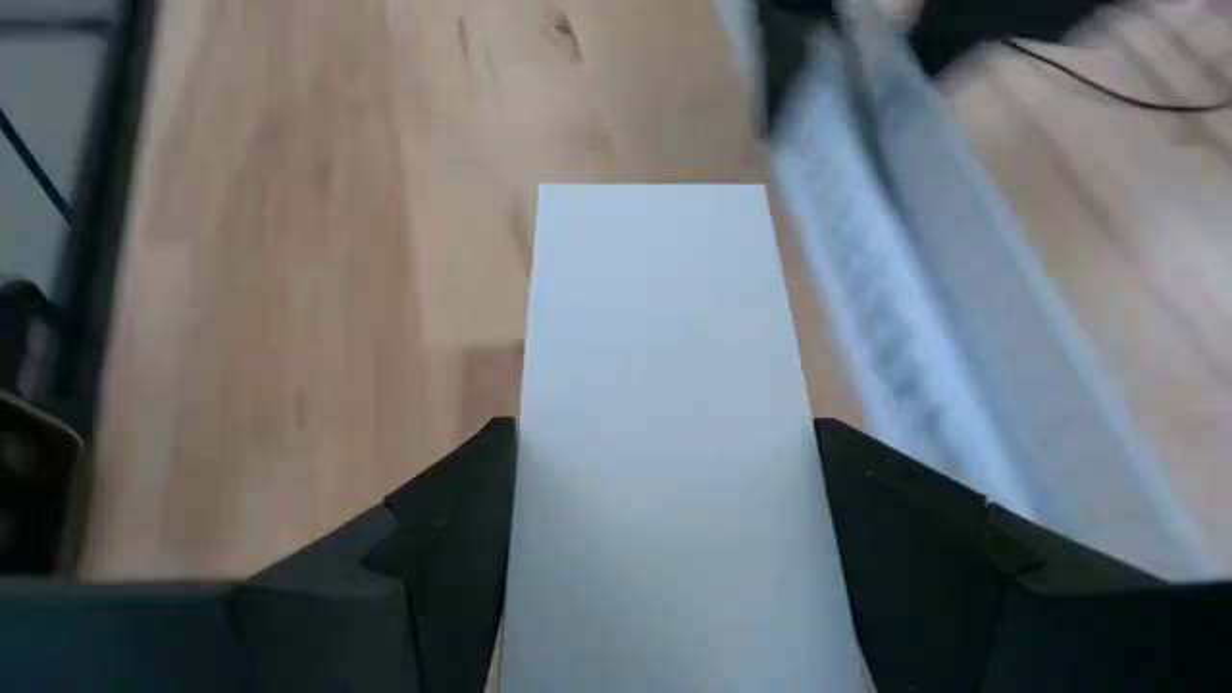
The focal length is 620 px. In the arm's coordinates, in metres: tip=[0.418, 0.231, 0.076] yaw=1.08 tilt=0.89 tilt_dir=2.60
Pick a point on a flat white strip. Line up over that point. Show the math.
Flat white strip: at (655, 385)
Where the gripper would land: (674, 452)
Offset right in the picture ≈ -0.004 m
Offset up in the picture ≈ 0.008 m
Picture right, in the arm's axes = (cos(yaw), sin(yaw)) = (cos(1.08), sin(1.08)) = (0.471, 0.882)
Picture up, in the arm's axes = (-sin(yaw), cos(yaw)) = (-0.882, 0.471)
Move = offset right * picture right + offset up * picture up = -0.004 * (0.471, 0.882) + 0.008 * (-0.882, 0.471) = (-0.009, 0.000) m
Target = tip + move = (0.418, 0.231) + (-0.009, 0.000) = (0.409, 0.231) m
Length of the move = sqrt((-0.009)^2 + 0.000^2) = 0.009 m
Lined up before the move (within 0.02 m)? 0.009 < 0.02, so yes
